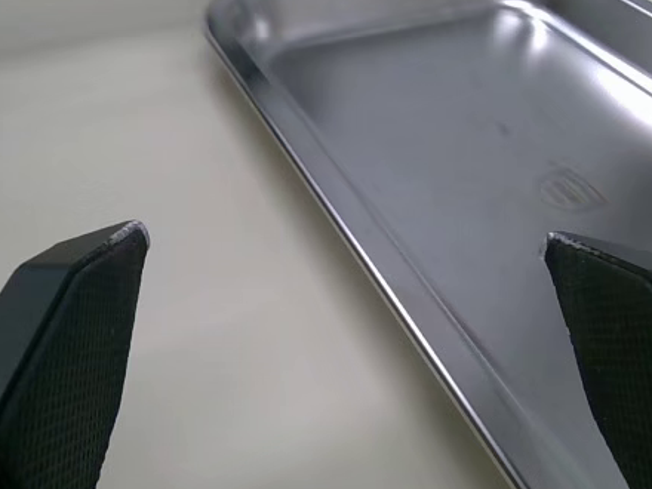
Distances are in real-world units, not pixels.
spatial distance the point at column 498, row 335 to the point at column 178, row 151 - 0.13 metres
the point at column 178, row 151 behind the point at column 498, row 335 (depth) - 0.04 metres
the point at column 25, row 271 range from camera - 0.07 metres
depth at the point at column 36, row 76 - 0.24 metres
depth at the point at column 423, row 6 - 0.29 metres
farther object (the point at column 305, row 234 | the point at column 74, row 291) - the point at column 305, row 234
